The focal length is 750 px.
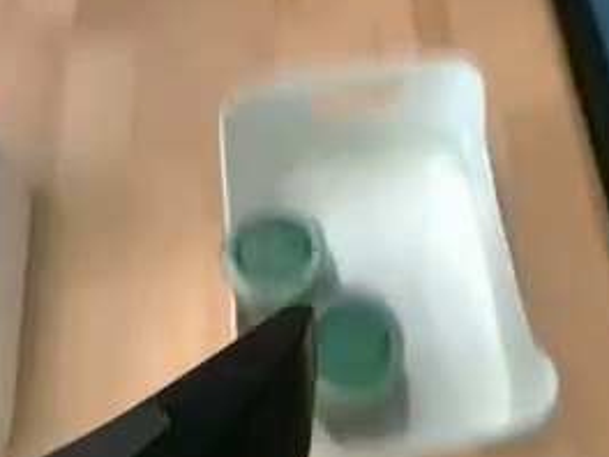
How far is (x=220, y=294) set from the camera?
0.432 metres

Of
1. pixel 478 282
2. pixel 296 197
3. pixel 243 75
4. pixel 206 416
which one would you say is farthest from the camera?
pixel 243 75

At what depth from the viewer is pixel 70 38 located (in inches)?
20.89

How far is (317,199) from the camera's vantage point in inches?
17.69

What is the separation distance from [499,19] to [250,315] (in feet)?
0.954

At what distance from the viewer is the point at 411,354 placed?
0.401 meters

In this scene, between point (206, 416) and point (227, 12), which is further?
point (227, 12)

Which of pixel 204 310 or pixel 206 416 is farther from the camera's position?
pixel 204 310

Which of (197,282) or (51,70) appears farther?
(51,70)

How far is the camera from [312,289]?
31.3 centimetres

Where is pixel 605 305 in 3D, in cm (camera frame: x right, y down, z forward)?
(16.7, 4.3, 39.8)

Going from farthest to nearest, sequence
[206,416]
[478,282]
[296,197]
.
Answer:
[296,197]
[478,282]
[206,416]

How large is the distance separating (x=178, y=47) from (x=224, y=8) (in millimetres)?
44

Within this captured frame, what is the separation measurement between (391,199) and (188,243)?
0.400 ft

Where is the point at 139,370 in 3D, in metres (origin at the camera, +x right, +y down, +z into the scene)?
(-0.088, 0.077, 0.419)

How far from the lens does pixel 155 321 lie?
0.430m

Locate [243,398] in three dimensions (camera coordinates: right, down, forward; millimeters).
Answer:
(-6, 17, 77)

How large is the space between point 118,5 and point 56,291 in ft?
0.703

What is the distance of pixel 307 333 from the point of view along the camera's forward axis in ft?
0.324

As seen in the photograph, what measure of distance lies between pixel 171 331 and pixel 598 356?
0.767ft

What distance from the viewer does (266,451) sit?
82mm

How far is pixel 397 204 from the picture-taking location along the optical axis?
441mm
